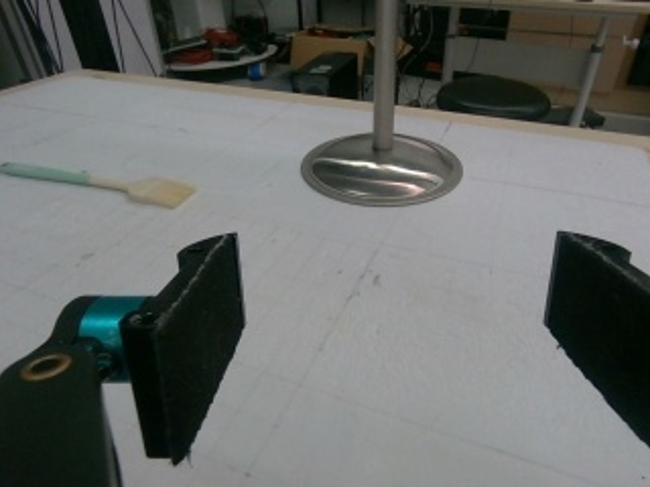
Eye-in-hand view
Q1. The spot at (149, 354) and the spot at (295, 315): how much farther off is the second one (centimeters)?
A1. 18.7 cm.

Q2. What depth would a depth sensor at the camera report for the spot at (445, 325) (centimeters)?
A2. 23.9 cm.

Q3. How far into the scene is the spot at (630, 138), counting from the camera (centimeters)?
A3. 44.2 cm.

